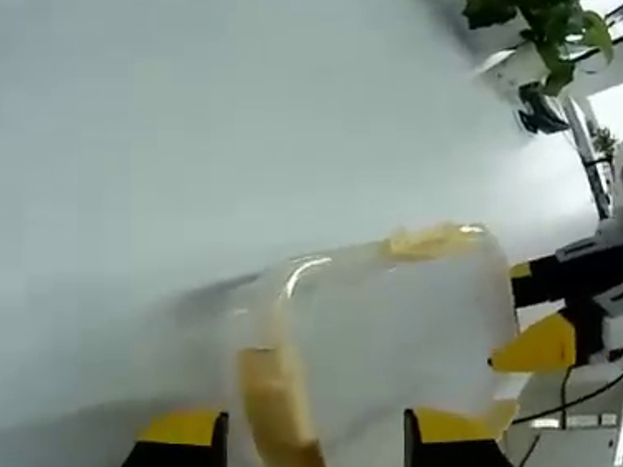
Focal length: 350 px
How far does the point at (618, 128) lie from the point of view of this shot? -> 2.722 m.
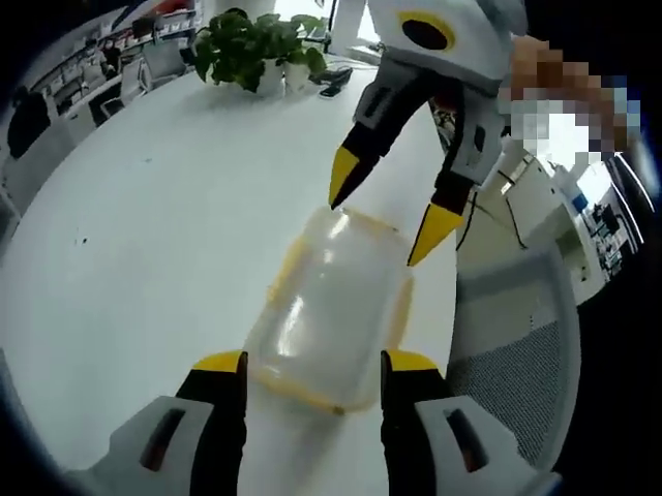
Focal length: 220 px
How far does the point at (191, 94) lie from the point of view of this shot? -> 0.504 m.
